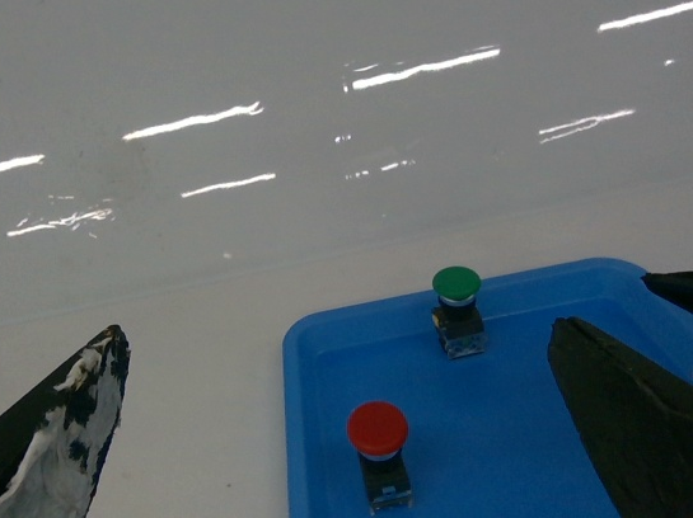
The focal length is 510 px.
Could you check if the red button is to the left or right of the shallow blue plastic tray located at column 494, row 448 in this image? left
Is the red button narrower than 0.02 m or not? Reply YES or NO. NO
